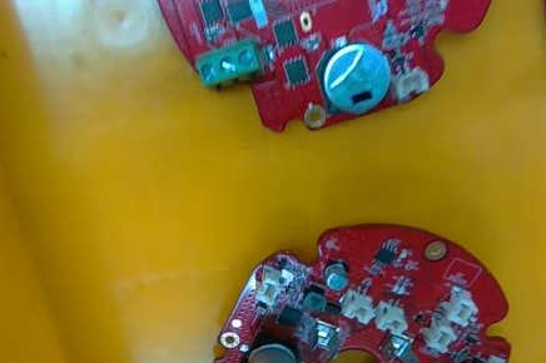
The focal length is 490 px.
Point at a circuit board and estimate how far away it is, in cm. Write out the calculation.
Position in the image: (361, 356)
Edge pixels: (223, 345), (484, 330)
Size in the image = √((484 - 223)² + (345 - 330)²) = 261 px
Physical size ≈ 8.4 cm
Depth = focal length × physical size / size in the image = 490 × 8.4 / 261 = 15.8 cm
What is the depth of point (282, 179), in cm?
15.3
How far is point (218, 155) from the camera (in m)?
0.150
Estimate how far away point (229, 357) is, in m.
0.164
